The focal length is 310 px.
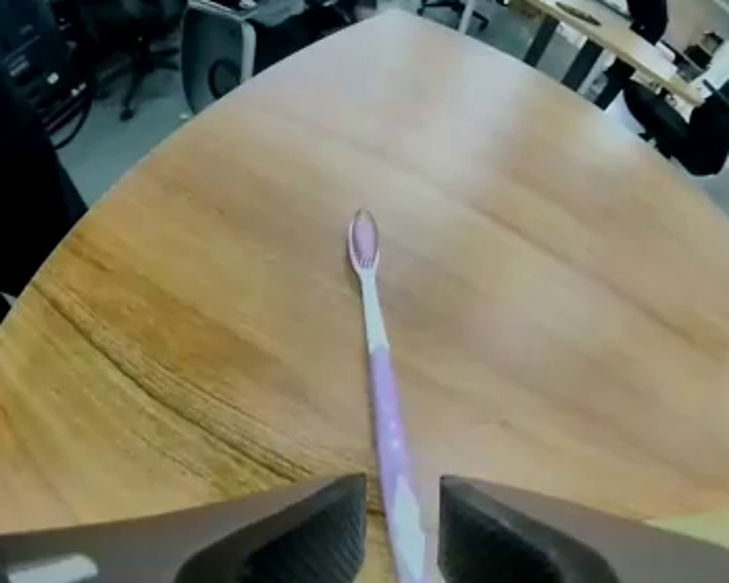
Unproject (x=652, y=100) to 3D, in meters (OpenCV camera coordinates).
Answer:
(1.132, -0.833, 0.883)

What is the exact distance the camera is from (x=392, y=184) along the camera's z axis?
0.970 feet

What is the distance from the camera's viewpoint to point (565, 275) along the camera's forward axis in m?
0.263

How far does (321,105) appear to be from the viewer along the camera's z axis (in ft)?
1.140

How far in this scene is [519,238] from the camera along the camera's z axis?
0.912ft

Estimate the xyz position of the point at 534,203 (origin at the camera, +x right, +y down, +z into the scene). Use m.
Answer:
(0.177, -0.098, 0.302)

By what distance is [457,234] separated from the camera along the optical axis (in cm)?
27.4

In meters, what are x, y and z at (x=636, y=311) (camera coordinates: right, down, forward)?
(0.275, 0.014, 0.251)

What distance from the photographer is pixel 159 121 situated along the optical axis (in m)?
1.410

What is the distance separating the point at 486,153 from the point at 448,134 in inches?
1.90

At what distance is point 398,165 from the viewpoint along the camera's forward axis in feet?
1.013

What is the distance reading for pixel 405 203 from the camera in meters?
0.286

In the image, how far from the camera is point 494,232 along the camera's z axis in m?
0.279
